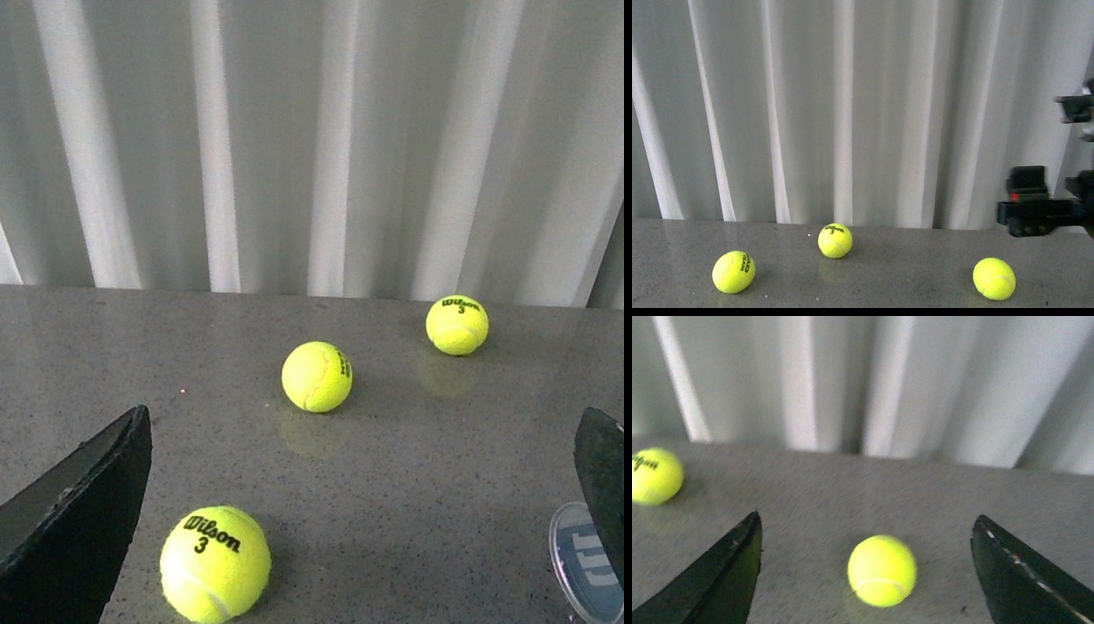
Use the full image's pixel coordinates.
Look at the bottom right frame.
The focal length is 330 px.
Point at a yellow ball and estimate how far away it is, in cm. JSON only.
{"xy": [883, 571], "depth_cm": 30.0}
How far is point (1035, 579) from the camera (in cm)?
7.2
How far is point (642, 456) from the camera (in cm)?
39.3
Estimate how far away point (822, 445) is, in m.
0.511
